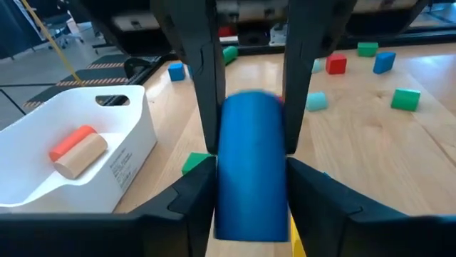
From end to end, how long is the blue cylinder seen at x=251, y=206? 6.1 centimeters
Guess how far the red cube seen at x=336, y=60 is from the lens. 43.1 centimeters
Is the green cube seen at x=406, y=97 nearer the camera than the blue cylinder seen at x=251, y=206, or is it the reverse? the blue cylinder
